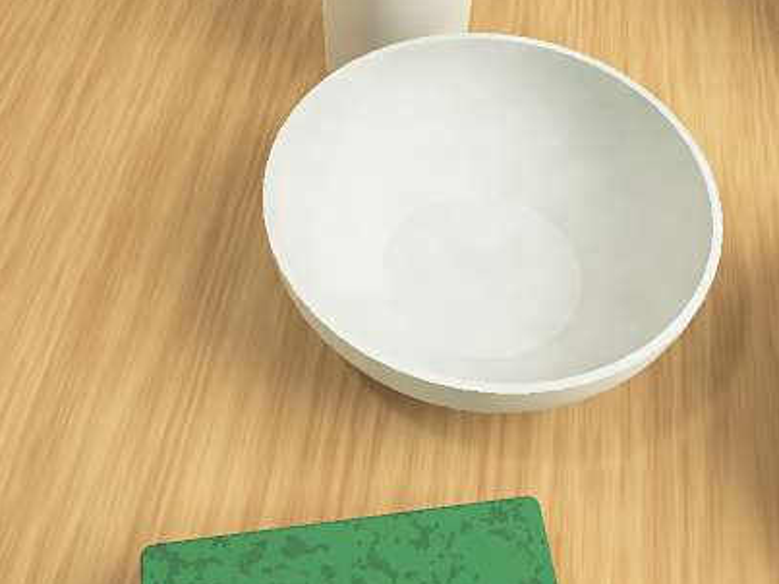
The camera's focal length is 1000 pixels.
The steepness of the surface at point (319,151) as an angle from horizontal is 62°.
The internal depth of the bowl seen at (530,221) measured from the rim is 4.5 cm.
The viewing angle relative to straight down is 34°.
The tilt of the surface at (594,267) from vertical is 61°.
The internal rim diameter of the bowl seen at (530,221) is 13.9 cm.
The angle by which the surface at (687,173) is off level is 82°.
